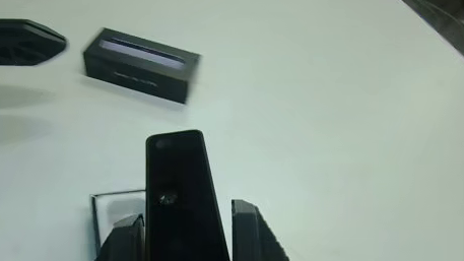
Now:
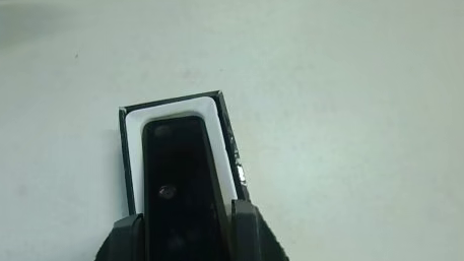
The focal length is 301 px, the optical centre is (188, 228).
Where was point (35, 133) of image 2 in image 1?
[26, 207]
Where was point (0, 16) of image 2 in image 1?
[0, 123]
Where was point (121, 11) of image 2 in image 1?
[91, 127]
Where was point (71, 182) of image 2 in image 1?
[53, 242]
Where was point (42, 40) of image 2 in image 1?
[32, 142]
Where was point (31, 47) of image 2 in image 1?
[25, 147]
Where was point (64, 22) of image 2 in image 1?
[49, 131]
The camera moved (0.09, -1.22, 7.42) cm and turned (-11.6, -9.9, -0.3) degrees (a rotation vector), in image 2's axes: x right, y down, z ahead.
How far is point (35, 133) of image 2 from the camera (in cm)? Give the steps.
Same point in image 1: (26, 207)
Lens distortion: small
With the camera's turn undone = (26, 207) rotated by (11.6, 9.9, 0.3) degrees = (84, 147)
Disparity in x = 84 - 35 = 49 px
Pixels from centre = 84 - 188 = -104 px
Depth = (focal length × move right - pixels from centre × move ahead) / disparity = (301 × 0.09 - (-104) × 7.42) / 49 = (27.09 - (-771.68)) / 49 = 798.77 / 49 = 16.3 cm
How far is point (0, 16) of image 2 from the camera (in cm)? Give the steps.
Same point in image 1: (0, 123)
Lens distortion: small
With the camera's turn undone = (0, 123) rotated by (11.6, 9.9, 0.3) degrees = (53, 61)
Disparity in x = 53 - 0 = 53 px
Pixels from centre = 53 - 188 = -135 px
Depth = (focal length × move right - pixels from centre × move ahead) / disparity = (301 × 0.09 - (-135) × 7.42) / 53 = (27.09 - (-1001.7)) / 53 = 1028.79 / 53 = 19.4 cm
